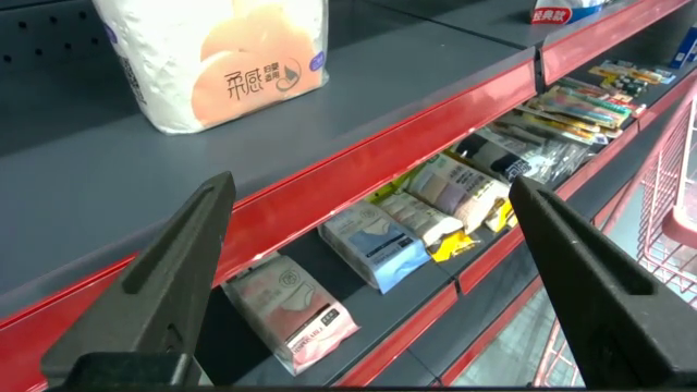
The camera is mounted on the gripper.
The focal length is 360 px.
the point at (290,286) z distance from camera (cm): 63
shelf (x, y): (359,103)
